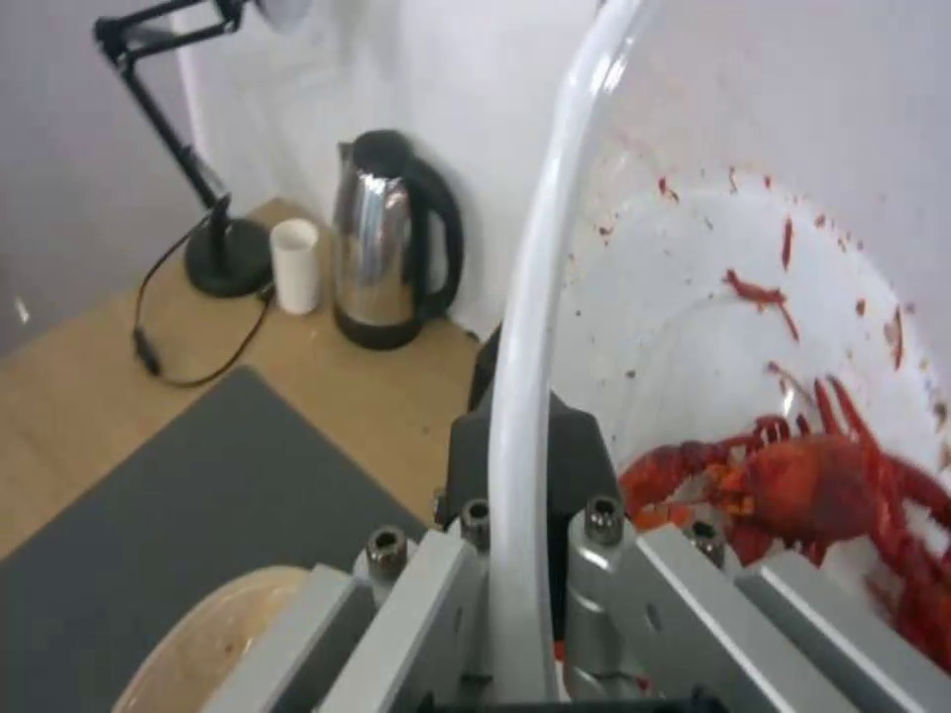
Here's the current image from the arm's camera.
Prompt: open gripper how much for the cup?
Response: 6.9 centimetres

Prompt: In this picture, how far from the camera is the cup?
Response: 72.5 centimetres

